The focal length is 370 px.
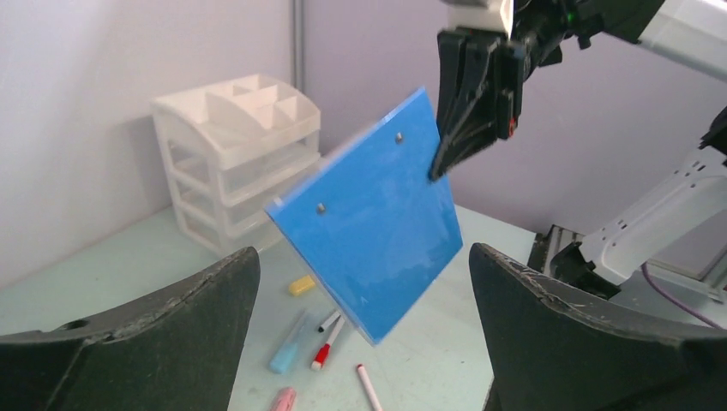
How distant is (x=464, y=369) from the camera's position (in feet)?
1.743

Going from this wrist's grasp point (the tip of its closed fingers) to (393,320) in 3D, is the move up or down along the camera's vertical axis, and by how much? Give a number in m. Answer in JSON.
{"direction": "down", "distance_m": 0.103}

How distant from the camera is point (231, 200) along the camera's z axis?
58.7 cm

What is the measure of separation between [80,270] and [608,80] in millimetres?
997

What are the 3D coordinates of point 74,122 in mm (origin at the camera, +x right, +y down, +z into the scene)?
(-464, -135, 581)

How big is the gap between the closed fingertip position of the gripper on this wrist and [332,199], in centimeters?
13.5

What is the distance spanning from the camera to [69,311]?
547 mm

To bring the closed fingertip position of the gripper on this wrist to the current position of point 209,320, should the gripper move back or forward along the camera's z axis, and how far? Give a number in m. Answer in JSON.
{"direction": "back", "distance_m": 0.047}

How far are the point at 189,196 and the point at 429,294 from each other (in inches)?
18.25

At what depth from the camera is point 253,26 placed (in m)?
0.827

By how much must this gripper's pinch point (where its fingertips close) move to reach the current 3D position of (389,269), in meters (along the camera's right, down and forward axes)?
(0.025, 0.042, 0.204)

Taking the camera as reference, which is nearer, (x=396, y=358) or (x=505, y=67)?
(x=505, y=67)

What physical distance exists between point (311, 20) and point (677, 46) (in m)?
0.784

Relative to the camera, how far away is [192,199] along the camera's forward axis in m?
0.660

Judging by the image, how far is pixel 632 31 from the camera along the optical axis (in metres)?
0.334

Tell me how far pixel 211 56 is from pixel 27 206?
0.420m

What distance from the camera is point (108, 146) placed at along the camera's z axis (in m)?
0.640

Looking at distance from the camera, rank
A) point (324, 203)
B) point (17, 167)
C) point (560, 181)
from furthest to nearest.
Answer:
point (560, 181) > point (17, 167) > point (324, 203)

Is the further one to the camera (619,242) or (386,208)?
(619,242)

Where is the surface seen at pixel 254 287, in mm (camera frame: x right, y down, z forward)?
(-44, 32, 145)

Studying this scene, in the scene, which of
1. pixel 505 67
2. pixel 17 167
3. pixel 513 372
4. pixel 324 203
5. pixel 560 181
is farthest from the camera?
pixel 560 181

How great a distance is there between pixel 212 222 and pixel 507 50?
52.7cm

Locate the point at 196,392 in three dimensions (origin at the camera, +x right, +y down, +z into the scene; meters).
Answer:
(-0.044, 0.048, 0.095)

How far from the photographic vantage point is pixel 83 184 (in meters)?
0.625

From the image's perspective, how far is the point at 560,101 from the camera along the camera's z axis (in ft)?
2.409

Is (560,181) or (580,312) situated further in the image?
(560,181)

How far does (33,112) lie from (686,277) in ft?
3.893
